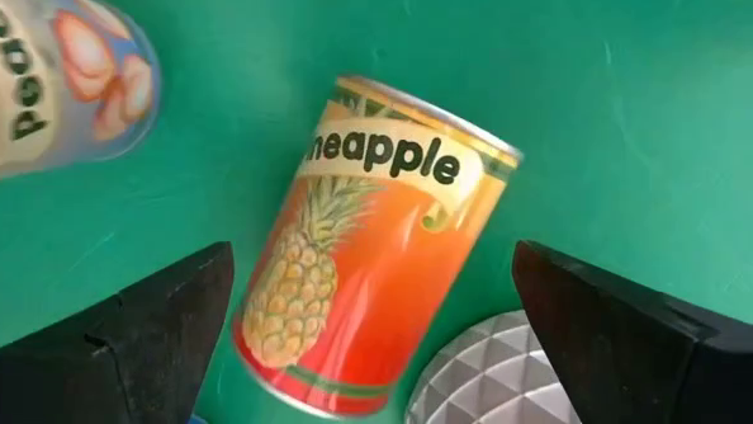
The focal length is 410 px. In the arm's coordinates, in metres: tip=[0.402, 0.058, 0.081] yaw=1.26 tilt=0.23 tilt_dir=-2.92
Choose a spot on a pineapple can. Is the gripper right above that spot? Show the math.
Pineapple can: at (373, 272)
Where the gripper would land: (382, 262)
Offset right in the picture ~ -0.003 m
Offset up in the picture ~ -0.001 m
Picture right, in the arm's axes = (cos(yaw), sin(yaw)) = (cos(1.26), sin(1.26)) = (0.306, 0.952)
Picture up, in the arm's axes = (-sin(yaw), cos(yaw)) = (-0.952, 0.306)
Move = offset right * picture right + offset up * picture up = -0.003 * (0.306, 0.952) + (-0.001) * (-0.952, 0.306) = (0.000, -0.003) m
Target = tip + move = (0.402, 0.058) + (0.000, -0.003) = (0.402, 0.055) m
Length of the move = sqrt(0.000**2 + (-0.003)**2) = 0.003 m
Lined up (within 0.02 m)? 0.003 < 0.02, so yes
